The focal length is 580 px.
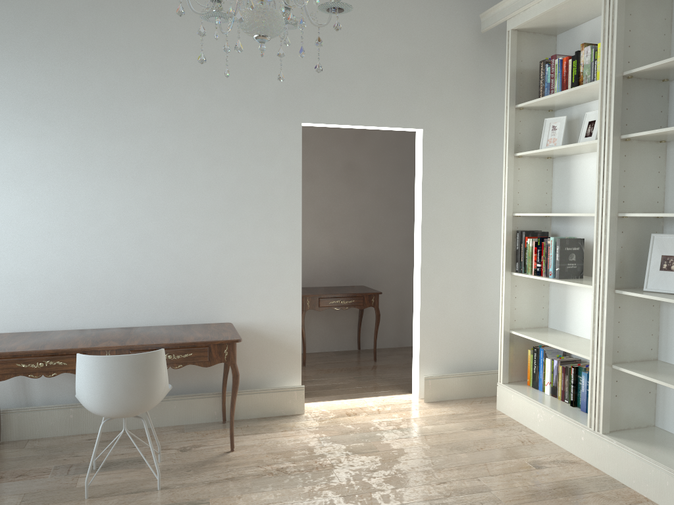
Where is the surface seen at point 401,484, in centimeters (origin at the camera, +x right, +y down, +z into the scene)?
(33, 119, 298)

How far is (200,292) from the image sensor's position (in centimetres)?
387

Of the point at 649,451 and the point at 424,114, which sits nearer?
the point at 649,451

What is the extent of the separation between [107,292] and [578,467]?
2.97m

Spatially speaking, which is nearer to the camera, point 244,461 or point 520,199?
point 244,461

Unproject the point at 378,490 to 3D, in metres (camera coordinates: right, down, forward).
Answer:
(0.21, 1.19, 2.92)

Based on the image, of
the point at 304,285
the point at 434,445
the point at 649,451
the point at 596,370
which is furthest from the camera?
the point at 304,285

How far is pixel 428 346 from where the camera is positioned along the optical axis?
437 centimetres

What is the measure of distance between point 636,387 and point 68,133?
143 inches

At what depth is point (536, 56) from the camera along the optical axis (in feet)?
13.2

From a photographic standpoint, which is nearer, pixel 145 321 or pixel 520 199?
pixel 145 321

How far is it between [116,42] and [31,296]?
1660 millimetres

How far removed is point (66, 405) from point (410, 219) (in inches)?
144

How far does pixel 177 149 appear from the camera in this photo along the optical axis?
3772 mm

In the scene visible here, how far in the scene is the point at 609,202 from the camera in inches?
121

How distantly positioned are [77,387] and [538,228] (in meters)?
3.08

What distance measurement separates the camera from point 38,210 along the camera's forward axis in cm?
356

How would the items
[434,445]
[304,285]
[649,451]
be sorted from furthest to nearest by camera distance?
[304,285], [434,445], [649,451]

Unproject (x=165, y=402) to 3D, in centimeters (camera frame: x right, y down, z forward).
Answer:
(-111, 97, 376)

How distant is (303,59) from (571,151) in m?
1.86

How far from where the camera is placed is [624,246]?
3148 millimetres

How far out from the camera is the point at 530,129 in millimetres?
4048

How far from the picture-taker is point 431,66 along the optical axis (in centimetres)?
424
